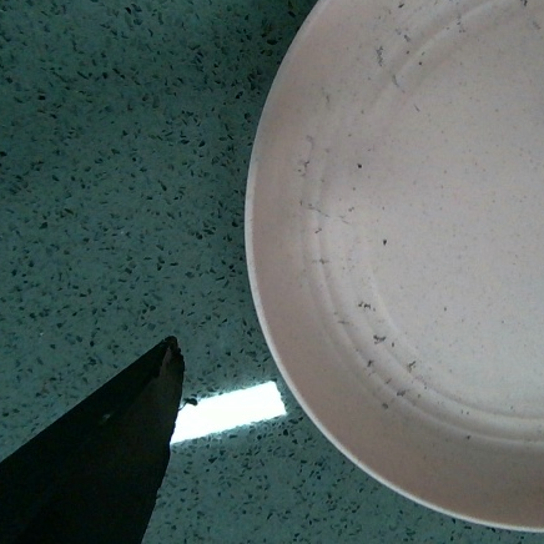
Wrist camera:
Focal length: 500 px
(1) Is the pink plate seen at x=517, y=232 sitting left or right of the fingertips? Tell me briefly.
Solution: Easy: right.
(2) Teleop check — nudging the hand 4 cm forward, would it still be short of the pink plate seen at x=517, y=232?
Solution: Yes.
